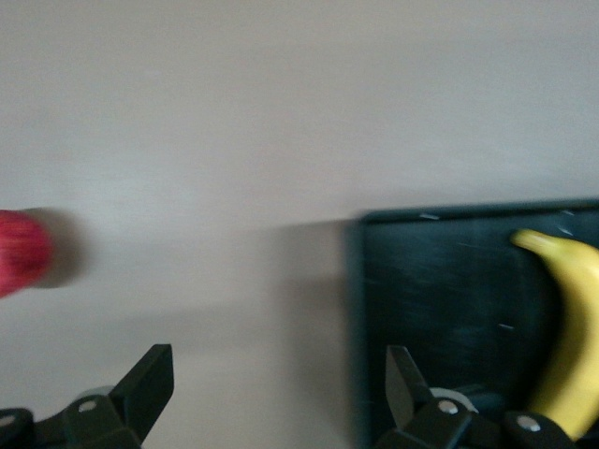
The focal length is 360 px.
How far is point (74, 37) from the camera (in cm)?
30.0
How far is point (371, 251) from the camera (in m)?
0.319
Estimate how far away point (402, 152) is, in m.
0.316
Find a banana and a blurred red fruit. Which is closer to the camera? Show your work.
Banana: pixel (573, 327), depth ≈ 32.0 cm
Blurred red fruit: pixel (19, 253), depth ≈ 26.0 cm
Depths: 26.0 < 32.0
Closer to the camera: blurred red fruit
